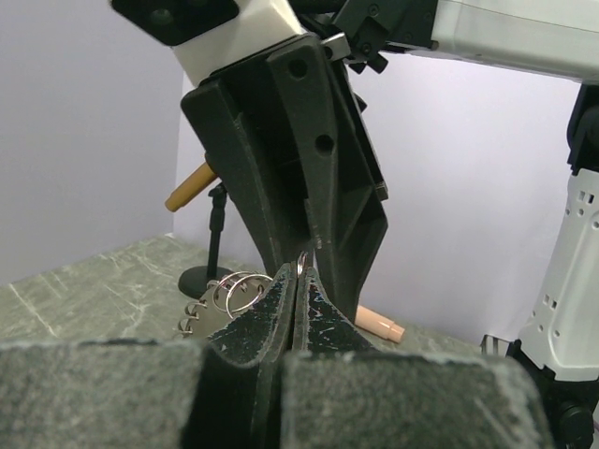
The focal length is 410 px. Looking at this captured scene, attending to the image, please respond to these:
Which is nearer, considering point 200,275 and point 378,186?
point 378,186

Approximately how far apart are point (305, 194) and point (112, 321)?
1.667 ft

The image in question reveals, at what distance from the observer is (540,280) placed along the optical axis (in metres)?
0.655

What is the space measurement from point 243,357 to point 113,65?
75.6 centimetres

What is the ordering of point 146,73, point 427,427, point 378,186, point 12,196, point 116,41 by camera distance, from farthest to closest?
point 146,73 > point 116,41 > point 12,196 > point 378,186 > point 427,427

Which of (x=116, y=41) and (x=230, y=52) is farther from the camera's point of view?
(x=116, y=41)

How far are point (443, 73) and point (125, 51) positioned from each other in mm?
540

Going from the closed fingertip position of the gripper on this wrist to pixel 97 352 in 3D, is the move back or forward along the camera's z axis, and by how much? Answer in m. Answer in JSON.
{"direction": "back", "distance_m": 0.115}

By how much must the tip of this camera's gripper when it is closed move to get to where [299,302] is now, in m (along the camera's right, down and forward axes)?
(0.000, 0.002, -0.044)

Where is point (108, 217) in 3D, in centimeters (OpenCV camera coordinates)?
(-36.4, -1.3, 78.4)

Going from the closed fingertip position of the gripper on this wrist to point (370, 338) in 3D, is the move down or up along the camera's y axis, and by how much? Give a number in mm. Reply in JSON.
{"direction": "down", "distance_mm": 167}

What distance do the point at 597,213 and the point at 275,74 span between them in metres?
0.310

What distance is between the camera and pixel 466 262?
698 millimetres

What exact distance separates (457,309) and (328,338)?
2.352 ft

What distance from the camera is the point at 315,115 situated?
0.547ft

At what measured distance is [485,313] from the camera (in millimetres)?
707

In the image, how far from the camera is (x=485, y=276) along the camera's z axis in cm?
69.1

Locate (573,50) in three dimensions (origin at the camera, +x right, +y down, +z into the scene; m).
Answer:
(0.191, -0.121, 0.271)

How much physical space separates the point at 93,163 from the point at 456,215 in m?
0.640

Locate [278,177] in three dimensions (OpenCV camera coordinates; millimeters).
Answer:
(-10, -22, 190)

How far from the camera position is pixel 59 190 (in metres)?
0.677

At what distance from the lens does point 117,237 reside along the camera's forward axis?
820 millimetres

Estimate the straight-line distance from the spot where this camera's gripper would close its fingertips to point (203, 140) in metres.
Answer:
0.078

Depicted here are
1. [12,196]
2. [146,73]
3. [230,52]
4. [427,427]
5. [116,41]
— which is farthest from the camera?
[146,73]

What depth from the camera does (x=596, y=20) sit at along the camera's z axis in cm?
26.5

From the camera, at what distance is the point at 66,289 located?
655 mm

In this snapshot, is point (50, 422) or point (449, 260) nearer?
point (50, 422)
